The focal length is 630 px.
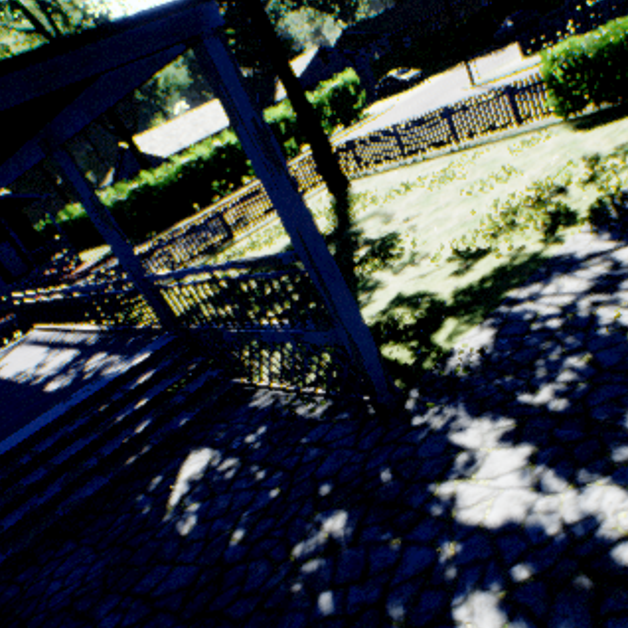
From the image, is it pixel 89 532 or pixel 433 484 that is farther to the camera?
pixel 89 532

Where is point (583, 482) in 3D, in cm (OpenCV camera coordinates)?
(221, 137, 478)

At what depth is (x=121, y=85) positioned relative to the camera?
807cm

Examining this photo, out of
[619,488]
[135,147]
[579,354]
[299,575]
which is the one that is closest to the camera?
[619,488]

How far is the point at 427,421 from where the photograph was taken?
683 cm

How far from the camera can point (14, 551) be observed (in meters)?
8.18

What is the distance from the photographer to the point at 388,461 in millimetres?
6487

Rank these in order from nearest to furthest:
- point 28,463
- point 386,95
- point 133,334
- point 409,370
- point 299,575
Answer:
point 299,575
point 409,370
point 28,463
point 133,334
point 386,95

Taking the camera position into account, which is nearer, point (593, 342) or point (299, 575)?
point (299, 575)

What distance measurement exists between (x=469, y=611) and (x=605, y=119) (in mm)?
14601

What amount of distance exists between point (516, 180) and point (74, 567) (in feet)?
38.0

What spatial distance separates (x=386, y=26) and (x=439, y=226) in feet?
208

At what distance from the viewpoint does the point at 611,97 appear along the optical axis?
51.0ft

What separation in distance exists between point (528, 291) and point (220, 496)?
4950mm

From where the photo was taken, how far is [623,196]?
1006cm

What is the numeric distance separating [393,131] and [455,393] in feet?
57.2

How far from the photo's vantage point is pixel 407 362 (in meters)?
8.45

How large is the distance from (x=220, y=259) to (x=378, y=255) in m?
10.2

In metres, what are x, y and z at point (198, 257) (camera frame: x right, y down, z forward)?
(-3.98, -1.84, 24.25)

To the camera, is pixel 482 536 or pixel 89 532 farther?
pixel 89 532

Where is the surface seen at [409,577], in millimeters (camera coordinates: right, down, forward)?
(767, 2124, 4782)

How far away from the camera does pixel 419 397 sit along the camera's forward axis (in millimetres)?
7398

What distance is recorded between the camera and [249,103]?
21.4 feet
